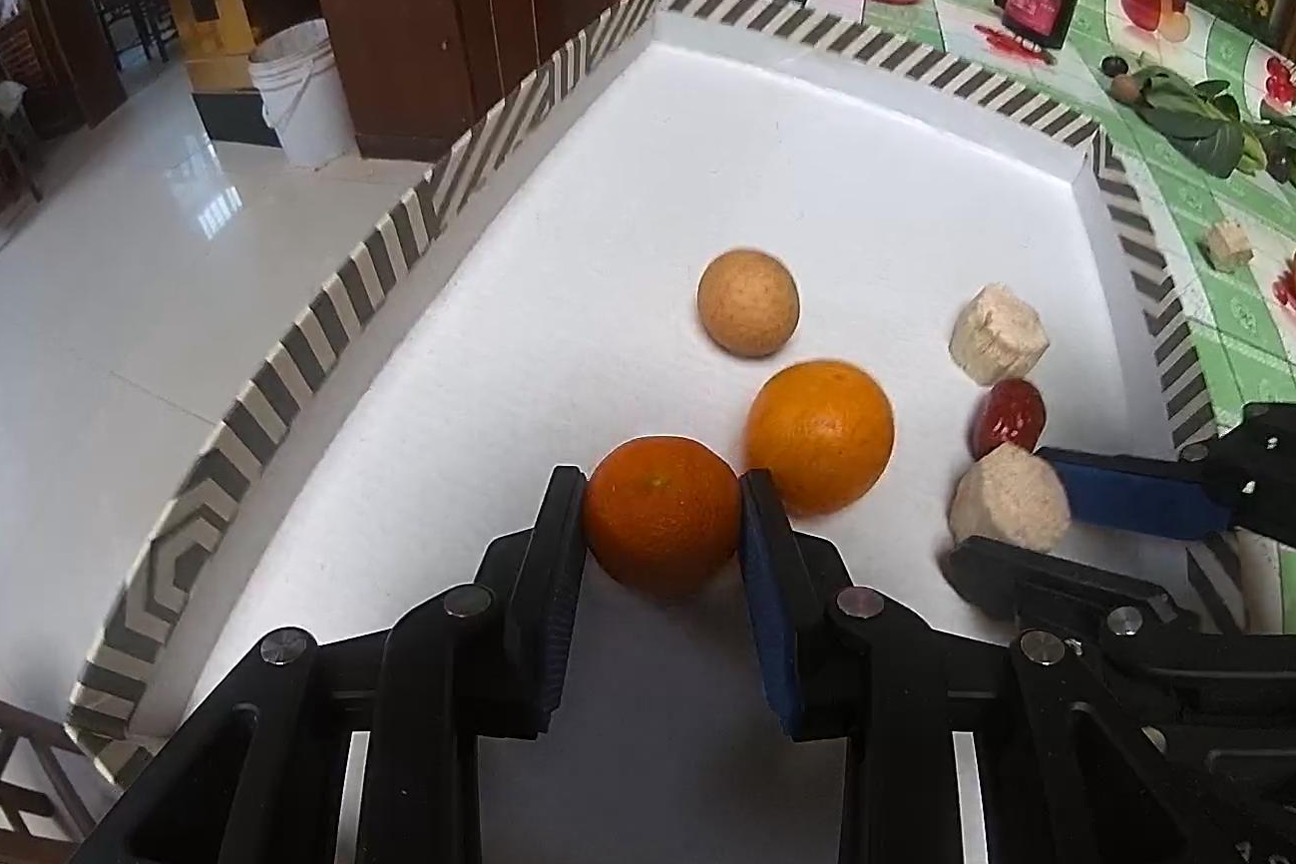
If depth is the z coordinate along the optical axis, pointing away from the lens, is the depth of the dark perfume bottle near [1039, 6] higher than that of the larger orange near [819, 437]?
yes
Suppose the robot wants the dark perfume bottle near [1039, 6] dead centre in its view. Should it rotate the camera left or right?
right
To help a person at the camera spot the small deep-orange tangerine near [662, 515], should I tell them it's right or left of the dark perfume bottle near [1039, 6]?
left
If I tell someone to run a cable straight from the camera to one object, which needs more cable, the tan round fruit near [749, 302] or the dark perfume bottle near [1039, 6]?
the dark perfume bottle
